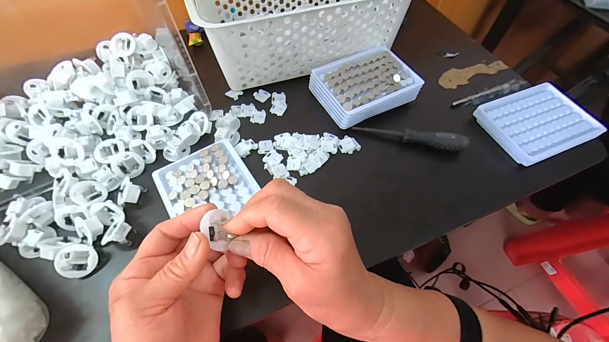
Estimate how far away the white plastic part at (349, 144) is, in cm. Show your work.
Edges: (338, 146), (360, 146)
Real size across the view: about 3.0 cm
Size in pixels = 360 - 338 = 22 px
Focal length: about 270 px
Depth = focal length * real size / size in pixels = 270 * 3.0 / 22 = 36.8 cm
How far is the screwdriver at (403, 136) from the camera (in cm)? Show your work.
Edges: (351, 129), (469, 140)
Real size across the view: about 15.5 cm
Size in pixels = sqrt((469 - 351)^2 + (140 - 129)^2) = 119 px
Depth = focal length * real size / size in pixels = 270 * 15.5 / 119 = 35.2 cm
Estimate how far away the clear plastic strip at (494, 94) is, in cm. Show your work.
Edges: (453, 107), (525, 80)
Real size across the view: about 11.7 cm
Size in pixels = sqrt((525 - 453)^2 + (107 - 80)^2) = 77 px
Depth = focal length * real size / size in pixels = 270 * 11.7 / 77 = 41.0 cm
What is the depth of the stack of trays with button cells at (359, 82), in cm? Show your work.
Edges: (319, 103), (408, 66)
Real size across the view: about 13.8 cm
Size in pixels = sqrt((408 - 319)^2 + (103 - 66)^2) = 96 px
Depth = focal length * real size / size in pixels = 270 * 13.8 / 96 = 38.8 cm
